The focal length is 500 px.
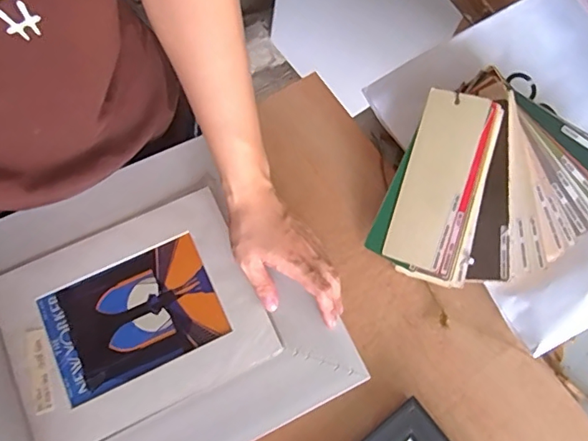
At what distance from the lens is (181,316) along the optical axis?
533 mm

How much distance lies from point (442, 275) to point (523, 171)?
0.146m

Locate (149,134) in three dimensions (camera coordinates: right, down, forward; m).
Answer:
(-0.161, -0.095, 0.573)

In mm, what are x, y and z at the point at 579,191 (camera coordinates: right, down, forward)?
(323, -33, 539)

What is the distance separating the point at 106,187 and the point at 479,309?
450mm

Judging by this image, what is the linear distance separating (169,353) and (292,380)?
130mm

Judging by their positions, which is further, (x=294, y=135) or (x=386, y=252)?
(x=294, y=135)

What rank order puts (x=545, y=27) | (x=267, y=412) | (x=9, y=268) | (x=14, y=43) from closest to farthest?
1. (x=14, y=43)
2. (x=267, y=412)
3. (x=9, y=268)
4. (x=545, y=27)

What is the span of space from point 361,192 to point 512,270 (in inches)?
7.82

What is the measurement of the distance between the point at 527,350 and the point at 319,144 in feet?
1.165

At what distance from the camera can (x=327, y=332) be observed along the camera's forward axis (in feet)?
1.708

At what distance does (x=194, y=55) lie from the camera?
16.22 inches

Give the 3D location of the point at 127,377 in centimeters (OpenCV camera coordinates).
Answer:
(-16.9, 16.1, 51.9)

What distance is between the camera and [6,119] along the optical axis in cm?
35.4

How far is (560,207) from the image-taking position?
0.536 metres

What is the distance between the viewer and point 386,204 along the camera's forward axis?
1.931 ft

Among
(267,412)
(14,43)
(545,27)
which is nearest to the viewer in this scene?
(14,43)

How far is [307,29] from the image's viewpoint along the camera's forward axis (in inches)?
52.49

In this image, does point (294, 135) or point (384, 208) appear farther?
point (294, 135)

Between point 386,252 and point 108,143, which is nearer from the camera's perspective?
point 108,143

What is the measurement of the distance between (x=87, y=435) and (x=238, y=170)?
300 millimetres

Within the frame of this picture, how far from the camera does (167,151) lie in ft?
1.904

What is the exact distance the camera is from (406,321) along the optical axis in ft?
1.876
